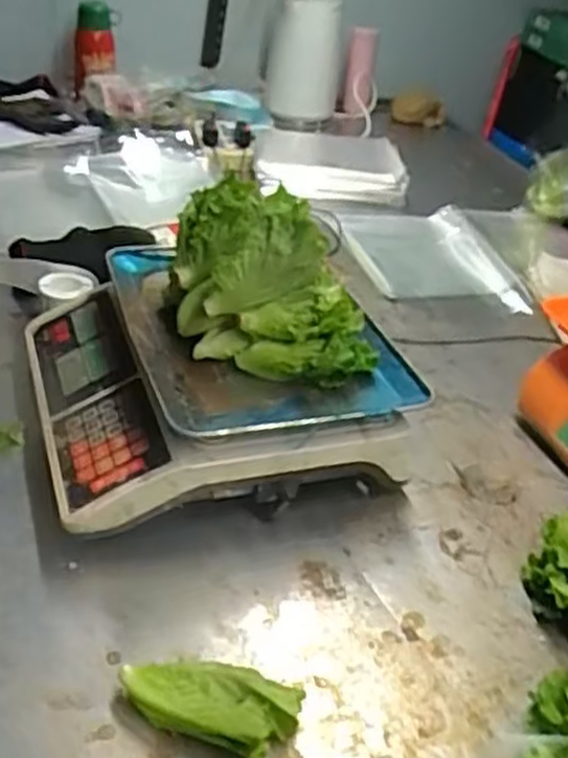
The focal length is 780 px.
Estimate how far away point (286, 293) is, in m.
0.645
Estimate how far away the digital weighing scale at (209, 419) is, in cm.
77.5
